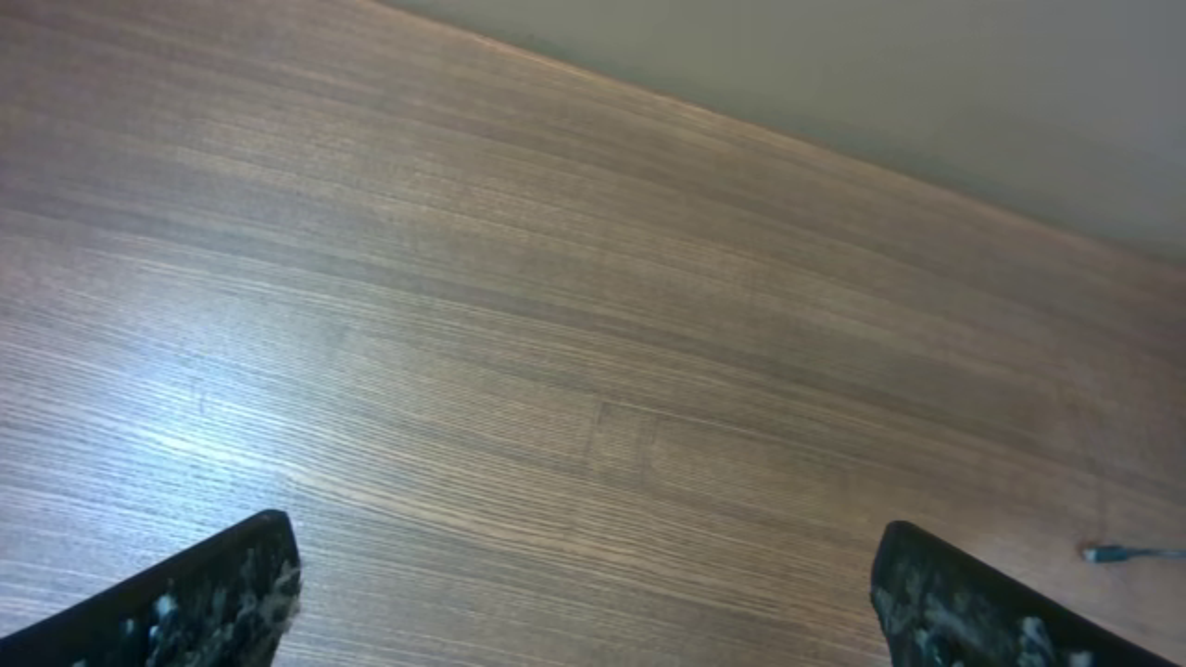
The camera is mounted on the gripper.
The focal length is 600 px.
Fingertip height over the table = 10.3 inches
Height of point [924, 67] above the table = 3.5 inches
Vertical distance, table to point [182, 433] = 0.0 inches
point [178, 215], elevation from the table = 0.0 inches
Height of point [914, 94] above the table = 2.5 inches
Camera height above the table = 14.2 inches
